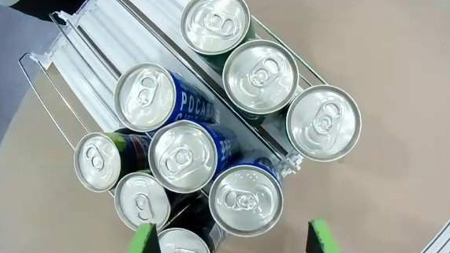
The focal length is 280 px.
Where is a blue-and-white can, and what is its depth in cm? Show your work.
Location: (152, 98)
Endpoints: (158, 65), (167, 124)
Span in the image = √((167 − 158)² + (124 − 65)²) = 60 px
Physical span ≈ 4.4 cm
Distance from the camera = focal length × physical span ÷ span in the image = 280 × 4.4 ÷ 60 = 20.5 cm
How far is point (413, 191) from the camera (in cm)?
30.9
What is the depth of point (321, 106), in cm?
18.4
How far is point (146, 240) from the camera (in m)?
0.12
